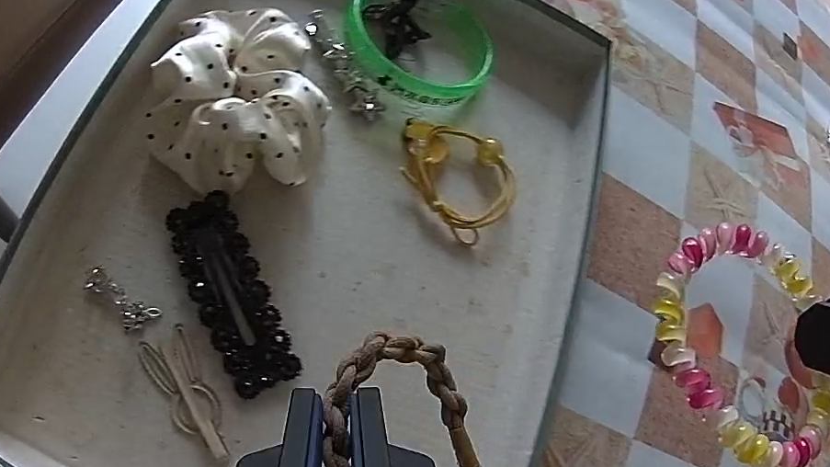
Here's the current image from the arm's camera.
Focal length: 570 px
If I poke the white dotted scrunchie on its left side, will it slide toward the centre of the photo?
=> yes
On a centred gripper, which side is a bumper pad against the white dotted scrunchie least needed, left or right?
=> right
